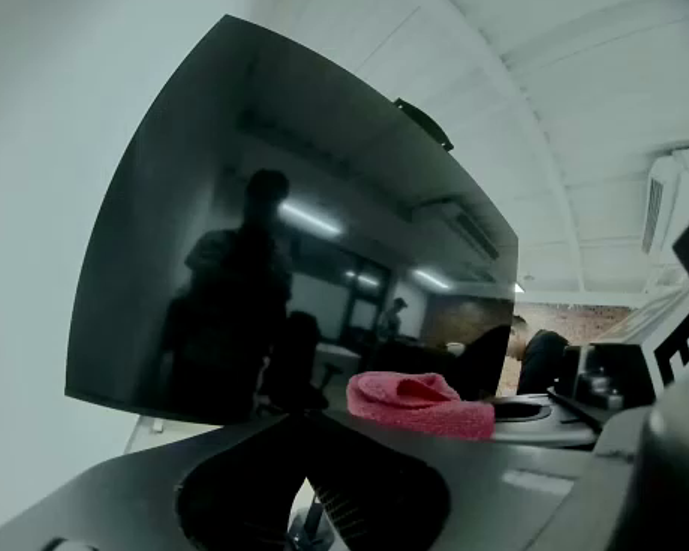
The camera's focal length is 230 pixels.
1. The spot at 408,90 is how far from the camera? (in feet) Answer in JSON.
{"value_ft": 4.8}
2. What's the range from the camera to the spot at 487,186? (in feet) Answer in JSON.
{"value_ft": 7.2}
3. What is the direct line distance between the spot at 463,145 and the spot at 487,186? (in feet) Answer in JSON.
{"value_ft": 2.0}
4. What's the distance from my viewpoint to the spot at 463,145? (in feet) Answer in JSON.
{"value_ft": 6.0}
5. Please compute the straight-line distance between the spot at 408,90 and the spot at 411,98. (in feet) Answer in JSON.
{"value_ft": 0.2}
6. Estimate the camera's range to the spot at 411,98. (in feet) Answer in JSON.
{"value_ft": 4.9}
